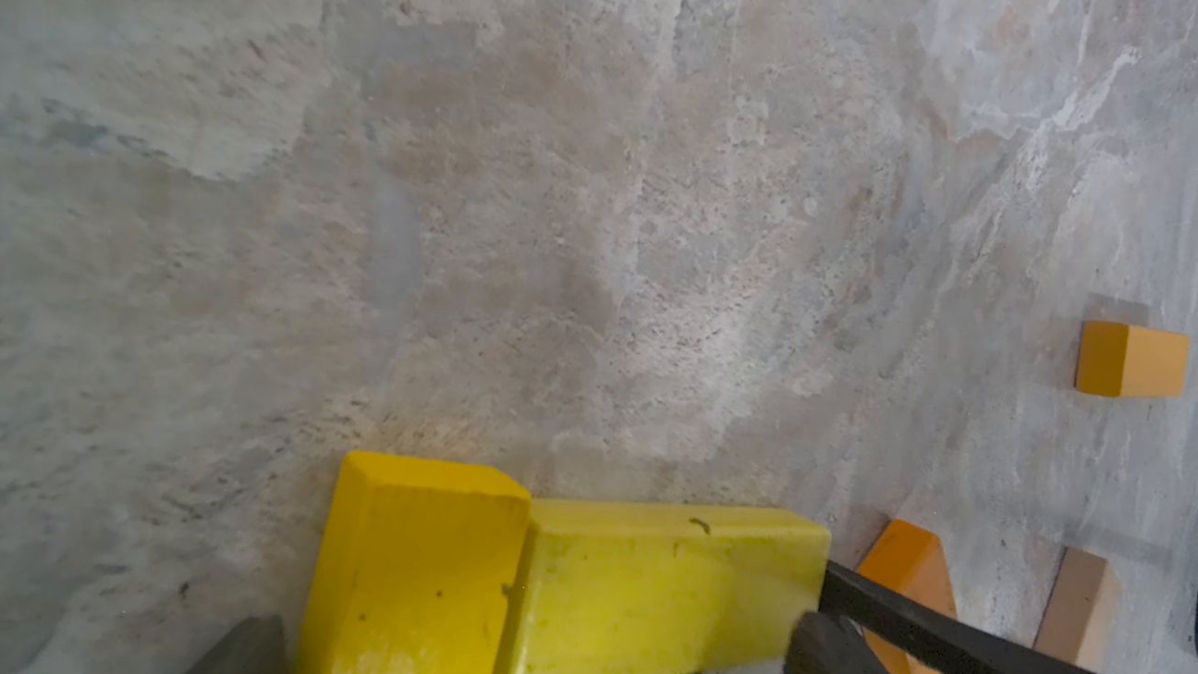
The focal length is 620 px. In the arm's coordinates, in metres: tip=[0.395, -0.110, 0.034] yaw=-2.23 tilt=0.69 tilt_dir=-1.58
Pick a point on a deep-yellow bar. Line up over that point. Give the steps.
Deep-yellow bar: at (392, 624)
Spot straight below the gripper: (524, 625)
Error right in the image ~ -0.021 m
Error up in the image ~ 0.007 m
Image right, in the arm's axes = (cos(yaw), sin(yaw)) = (cos(-2.23), sin(-2.23)) = (-0.612, -0.790)
Image up, in the arm's axes = (-sin(yaw), cos(yaw)) = (0.790, -0.612)
Move = error right * image right + error up * image up = -0.021 * (-0.612, -0.790) + 0.007 * (0.790, -0.612) = (0.018, 0.012) m
New position = tip + move = (0.395, -0.110) + (0.018, 0.012) = (0.413, -0.098) m
Length of the move = sqrt(0.018**2 + 0.012**2) = 0.022 m
Lined up already (within 0.02 m)? 0.022 >= 0.02, so no
